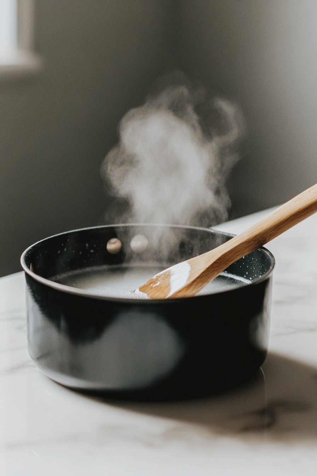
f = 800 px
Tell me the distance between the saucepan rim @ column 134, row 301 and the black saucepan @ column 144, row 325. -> 0.8 inches.
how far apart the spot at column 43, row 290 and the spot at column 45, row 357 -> 2.2 inches.
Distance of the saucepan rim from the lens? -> 21.9 inches.
